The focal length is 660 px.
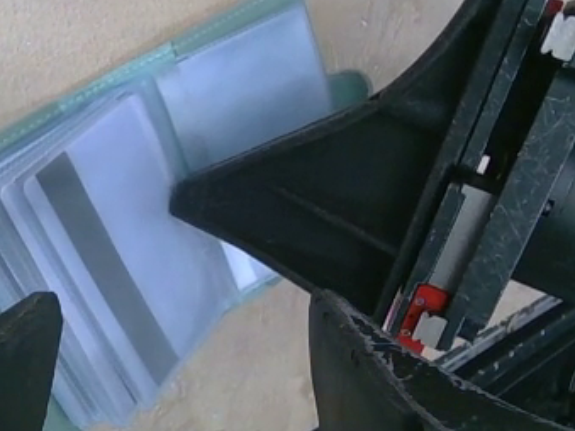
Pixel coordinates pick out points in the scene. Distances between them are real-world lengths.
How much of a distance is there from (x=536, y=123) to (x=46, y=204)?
132 millimetres

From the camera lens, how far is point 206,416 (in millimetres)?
264

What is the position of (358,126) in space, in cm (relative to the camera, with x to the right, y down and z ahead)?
(2.0, -2.5, 18.9)

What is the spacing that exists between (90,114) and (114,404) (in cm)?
9.7

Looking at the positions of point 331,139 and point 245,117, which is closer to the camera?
point 331,139

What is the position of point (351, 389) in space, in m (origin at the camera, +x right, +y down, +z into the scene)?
(0.010, 0.027, 0.106)

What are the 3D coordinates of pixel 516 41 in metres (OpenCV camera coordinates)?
(0.055, -0.042, 0.163)

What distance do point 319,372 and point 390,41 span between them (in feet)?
0.619

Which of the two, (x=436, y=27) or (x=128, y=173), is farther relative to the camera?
(x=436, y=27)

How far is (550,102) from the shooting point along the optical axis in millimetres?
156

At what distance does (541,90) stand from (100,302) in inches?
5.51

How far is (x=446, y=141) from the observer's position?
17.2 centimetres

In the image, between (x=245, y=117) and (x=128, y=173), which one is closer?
(x=128, y=173)

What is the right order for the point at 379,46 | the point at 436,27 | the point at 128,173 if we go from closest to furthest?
the point at 128,173 < the point at 379,46 < the point at 436,27

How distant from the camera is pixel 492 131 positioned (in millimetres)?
173

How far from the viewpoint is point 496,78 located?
0.167 m

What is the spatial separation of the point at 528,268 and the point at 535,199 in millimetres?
26

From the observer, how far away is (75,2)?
0.194 m

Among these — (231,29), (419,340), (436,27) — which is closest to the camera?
(419,340)

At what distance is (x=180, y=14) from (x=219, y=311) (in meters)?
0.109

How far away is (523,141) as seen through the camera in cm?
16.5

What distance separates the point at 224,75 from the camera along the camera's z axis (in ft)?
0.753

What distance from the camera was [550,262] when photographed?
177 millimetres
